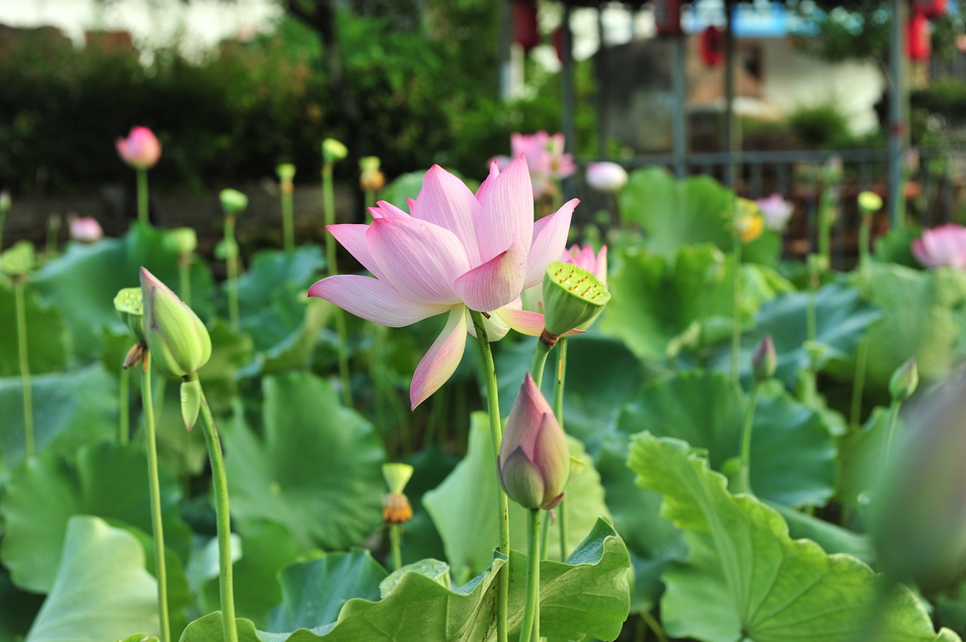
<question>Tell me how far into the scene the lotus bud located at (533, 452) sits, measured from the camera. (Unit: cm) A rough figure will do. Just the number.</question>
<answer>100</answer>
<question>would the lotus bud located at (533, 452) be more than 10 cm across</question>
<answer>No</answer>
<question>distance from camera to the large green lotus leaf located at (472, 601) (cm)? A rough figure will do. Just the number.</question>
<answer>118</answer>
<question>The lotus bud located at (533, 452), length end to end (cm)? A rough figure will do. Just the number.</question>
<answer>10</answer>
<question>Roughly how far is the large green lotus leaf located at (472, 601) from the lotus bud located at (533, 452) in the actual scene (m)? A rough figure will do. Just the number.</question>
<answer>0.24</answer>
